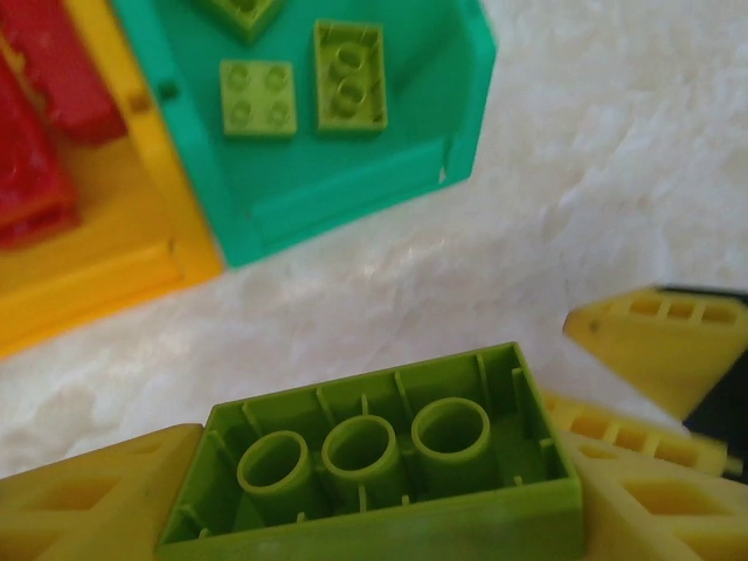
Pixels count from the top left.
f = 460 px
Question: If you stood beside the camera facing the same way as the lens, which side is the yellow-green lego at (258,98) on, left or right?
Answer: left

Question: To set a sponge in the opposite half of the image from the yellow-green lego at (258,98), should the robot put it in the left or right half?
Answer: right

